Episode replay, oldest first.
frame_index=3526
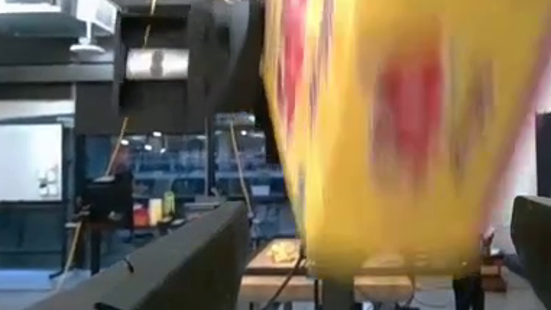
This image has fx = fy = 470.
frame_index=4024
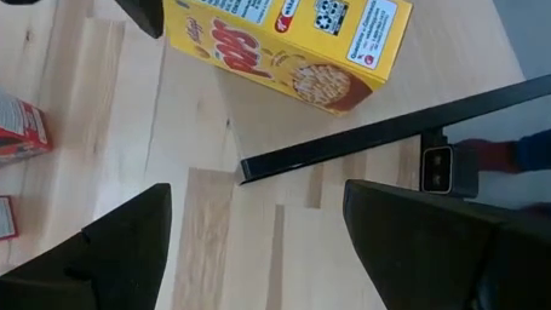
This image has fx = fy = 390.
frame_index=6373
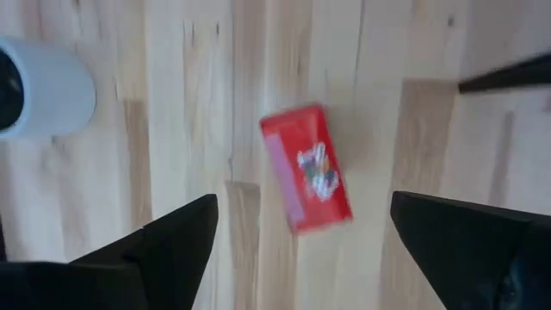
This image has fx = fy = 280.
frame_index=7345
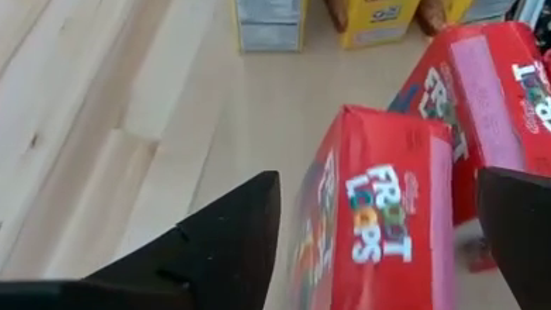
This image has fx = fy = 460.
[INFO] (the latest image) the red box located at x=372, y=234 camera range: 13.3 centimetres
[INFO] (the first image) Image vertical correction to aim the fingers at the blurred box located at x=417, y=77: up
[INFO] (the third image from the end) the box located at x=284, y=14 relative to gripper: right by 2.0 centimetres, up by 4.4 centimetres, forward by 10.3 centimetres
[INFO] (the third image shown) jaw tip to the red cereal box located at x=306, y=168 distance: 7.2 centimetres
